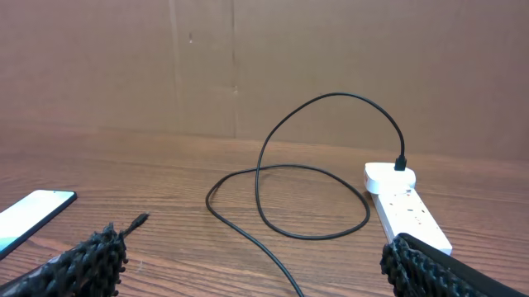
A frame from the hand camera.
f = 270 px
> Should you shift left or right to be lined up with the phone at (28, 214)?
Left!
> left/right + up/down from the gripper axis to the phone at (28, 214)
Left: 33.6 cm, down: 17.5 cm
